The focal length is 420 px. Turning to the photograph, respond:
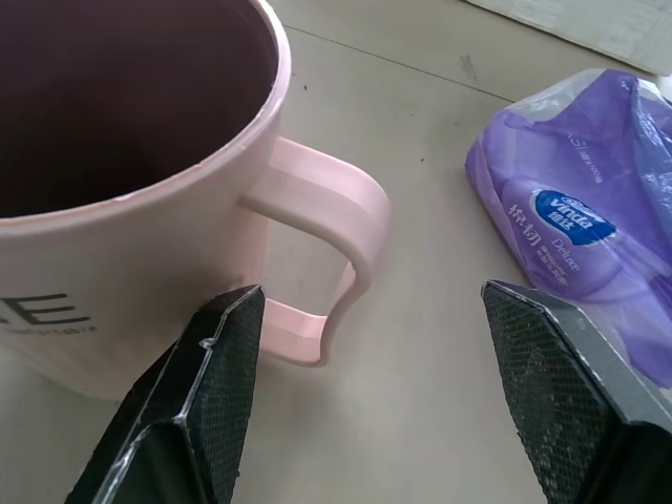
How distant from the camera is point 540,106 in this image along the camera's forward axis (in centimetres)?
21.5

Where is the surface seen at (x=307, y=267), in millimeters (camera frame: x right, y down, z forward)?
(-9, 6, 163)

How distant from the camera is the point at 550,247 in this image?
6.85 inches

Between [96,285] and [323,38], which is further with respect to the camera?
[323,38]

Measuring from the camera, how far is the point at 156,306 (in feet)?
0.25

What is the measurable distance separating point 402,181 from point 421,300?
0.216 feet

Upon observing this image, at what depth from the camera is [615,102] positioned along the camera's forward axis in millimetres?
214

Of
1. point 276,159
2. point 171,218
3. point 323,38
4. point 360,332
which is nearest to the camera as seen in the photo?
point 171,218

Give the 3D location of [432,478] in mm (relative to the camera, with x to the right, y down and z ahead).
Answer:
(32, 71, 128)

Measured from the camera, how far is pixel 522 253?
0.19 m

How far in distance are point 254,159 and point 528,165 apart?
0.549ft

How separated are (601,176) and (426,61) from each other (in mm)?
134

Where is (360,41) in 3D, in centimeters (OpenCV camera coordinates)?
(2.0, -13.6, 26.7)

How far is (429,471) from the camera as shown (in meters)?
0.13

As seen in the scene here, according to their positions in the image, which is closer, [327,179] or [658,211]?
[327,179]

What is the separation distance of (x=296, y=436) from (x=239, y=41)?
109 millimetres

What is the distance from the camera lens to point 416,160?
0.21m

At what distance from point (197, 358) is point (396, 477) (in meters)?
0.09

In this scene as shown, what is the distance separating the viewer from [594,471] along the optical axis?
0.197 ft

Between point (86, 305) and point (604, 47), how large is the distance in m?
0.43

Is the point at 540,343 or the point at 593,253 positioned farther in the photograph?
the point at 593,253

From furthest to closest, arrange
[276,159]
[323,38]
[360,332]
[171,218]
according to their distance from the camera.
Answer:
[323,38] > [360,332] > [276,159] > [171,218]

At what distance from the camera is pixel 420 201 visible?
0.20m
